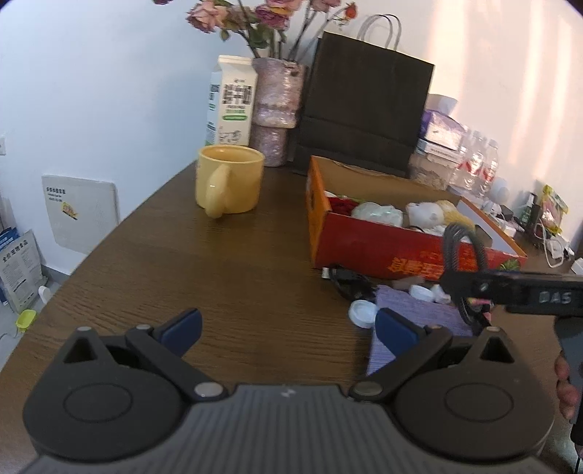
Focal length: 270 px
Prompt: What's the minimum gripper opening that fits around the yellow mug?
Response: About 9.3 cm

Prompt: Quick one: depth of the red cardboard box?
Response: About 28.1 cm

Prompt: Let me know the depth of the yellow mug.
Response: About 34.2 cm

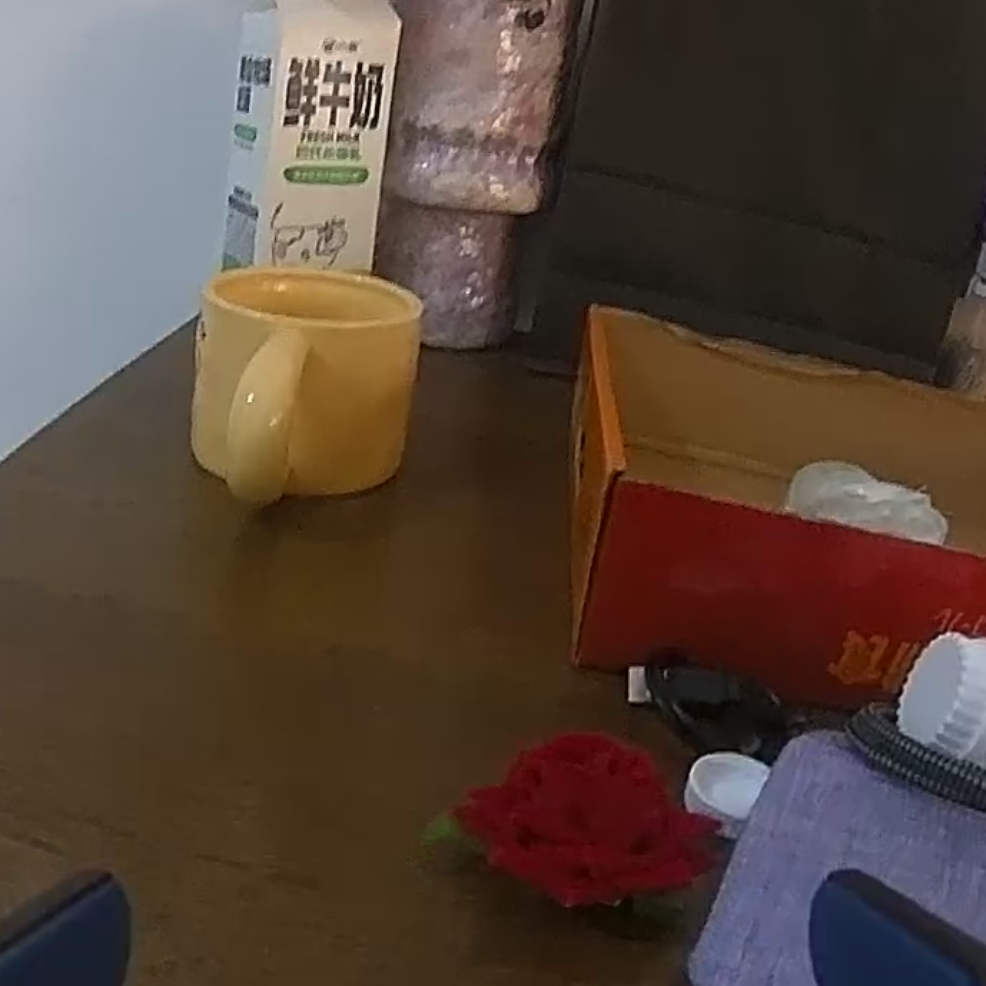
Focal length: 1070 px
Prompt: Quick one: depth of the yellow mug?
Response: About 41.3 cm

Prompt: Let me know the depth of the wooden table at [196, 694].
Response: About 31.8 cm

